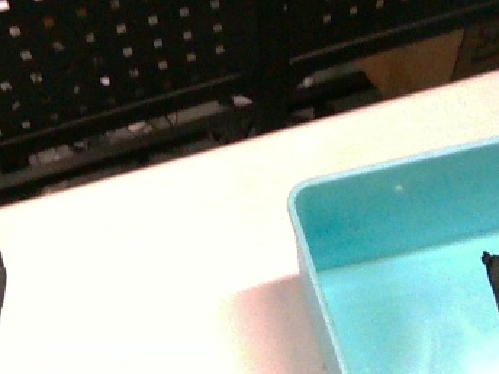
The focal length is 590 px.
1. Gripper needs to go left or right to reach the ribbed blue crate?
right
2. How far is the ribbed blue crate beyond where the jaws currently end, along the gripper axis?
0.193 m
3. Gripper vs the ribbed blue crate in the camera picture: move up or move down to point straight at it?
down
